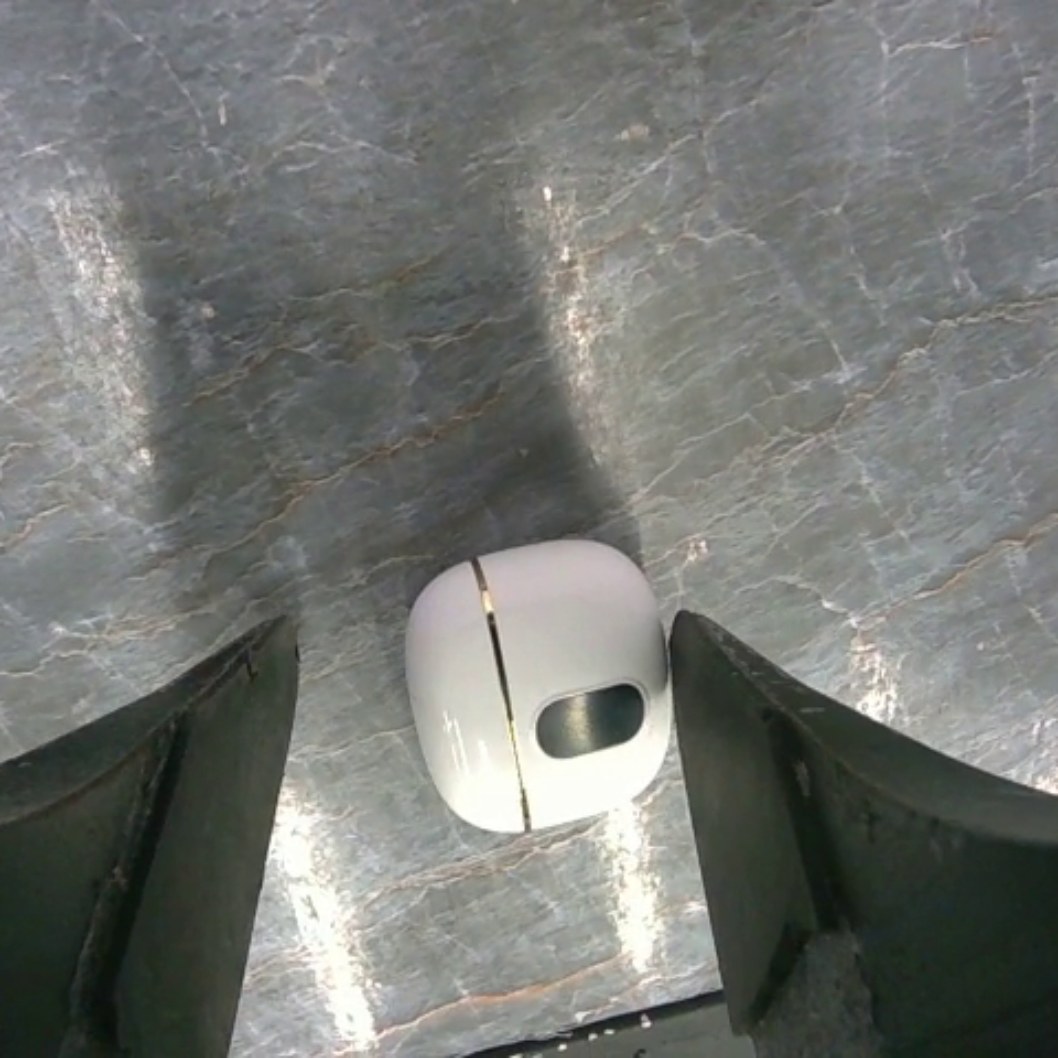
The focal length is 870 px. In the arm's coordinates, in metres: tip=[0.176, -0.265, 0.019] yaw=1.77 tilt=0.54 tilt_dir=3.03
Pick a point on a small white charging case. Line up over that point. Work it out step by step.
Small white charging case: at (536, 644)
Where the gripper would land: (483, 640)
Offset right in the picture ~ 0.007 m
Offset up in the picture ~ 0.005 m
Picture right, in the arm's axes = (cos(yaw), sin(yaw)) = (cos(1.77), sin(1.77)) = (-0.198, 0.980)
Picture up, in the arm's axes = (-sin(yaw), cos(yaw)) = (-0.980, -0.198)
Move = offset right * picture right + offset up * picture up = 0.007 * (-0.198, 0.980) + 0.005 * (-0.980, -0.198) = (-0.006, 0.006) m
Goal = tip + move = (0.176, -0.265) + (-0.006, 0.006) = (0.170, -0.259) m
Length of the move = sqrt((-0.006)**2 + 0.006**2) = 0.008 m
Already lined up (within 0.02 m)? 0.008 < 0.02, so yes
